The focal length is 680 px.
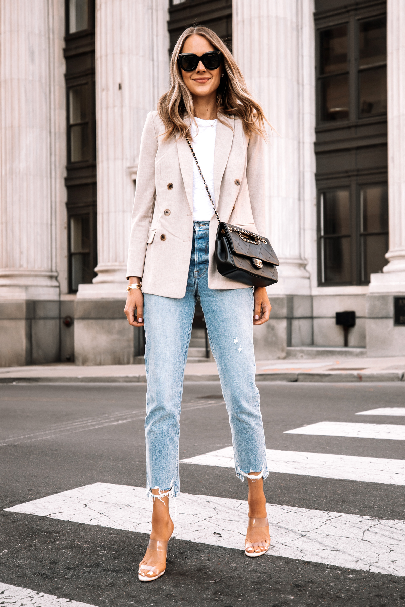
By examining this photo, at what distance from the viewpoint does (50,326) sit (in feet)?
63.6

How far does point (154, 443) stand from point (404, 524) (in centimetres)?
138

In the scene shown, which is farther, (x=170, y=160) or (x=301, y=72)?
(x=301, y=72)

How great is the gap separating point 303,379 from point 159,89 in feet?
33.3

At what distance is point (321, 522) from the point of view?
3.51 m

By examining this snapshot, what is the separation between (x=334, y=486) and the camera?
4254mm

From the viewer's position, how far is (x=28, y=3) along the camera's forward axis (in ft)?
62.8

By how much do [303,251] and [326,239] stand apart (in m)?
0.65

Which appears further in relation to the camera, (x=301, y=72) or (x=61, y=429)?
(x=301, y=72)

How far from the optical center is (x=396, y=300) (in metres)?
13.9

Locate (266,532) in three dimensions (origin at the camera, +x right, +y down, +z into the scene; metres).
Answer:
(0.29, 1.06, 3.17)

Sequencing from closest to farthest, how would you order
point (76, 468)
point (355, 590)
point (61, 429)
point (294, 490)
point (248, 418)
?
point (355, 590), point (248, 418), point (294, 490), point (76, 468), point (61, 429)

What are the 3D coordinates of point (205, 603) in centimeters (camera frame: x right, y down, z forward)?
(1, 114, 260)

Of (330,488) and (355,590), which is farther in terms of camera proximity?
(330,488)

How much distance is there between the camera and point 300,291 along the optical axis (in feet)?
52.0

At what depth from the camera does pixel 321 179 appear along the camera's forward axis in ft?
53.7

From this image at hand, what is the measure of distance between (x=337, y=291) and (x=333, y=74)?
17.0 ft

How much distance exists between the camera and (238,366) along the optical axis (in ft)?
10.2

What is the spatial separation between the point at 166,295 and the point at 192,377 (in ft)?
30.5

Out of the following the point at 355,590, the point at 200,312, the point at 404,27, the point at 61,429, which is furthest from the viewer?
the point at 200,312

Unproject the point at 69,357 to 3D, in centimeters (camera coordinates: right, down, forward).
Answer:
(-382, 156, 1956)

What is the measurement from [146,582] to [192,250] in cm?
145

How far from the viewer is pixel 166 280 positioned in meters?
3.08
